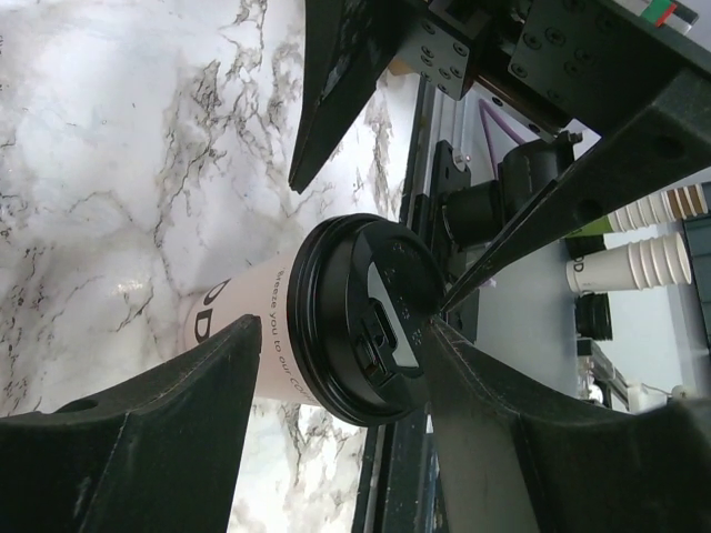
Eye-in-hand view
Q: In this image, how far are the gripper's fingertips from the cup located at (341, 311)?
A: About 6 mm.
